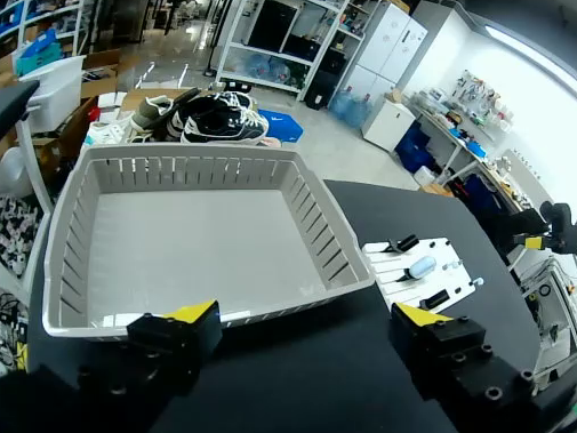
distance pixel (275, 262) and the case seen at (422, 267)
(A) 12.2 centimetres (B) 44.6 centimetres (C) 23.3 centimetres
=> C
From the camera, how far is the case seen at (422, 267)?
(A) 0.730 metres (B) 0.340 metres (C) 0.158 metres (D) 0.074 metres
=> B
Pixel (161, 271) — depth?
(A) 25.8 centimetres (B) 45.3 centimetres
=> A
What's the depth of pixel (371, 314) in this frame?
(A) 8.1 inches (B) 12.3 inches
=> B
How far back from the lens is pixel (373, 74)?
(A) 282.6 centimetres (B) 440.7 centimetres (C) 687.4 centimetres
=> A
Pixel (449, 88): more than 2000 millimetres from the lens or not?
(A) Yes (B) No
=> A
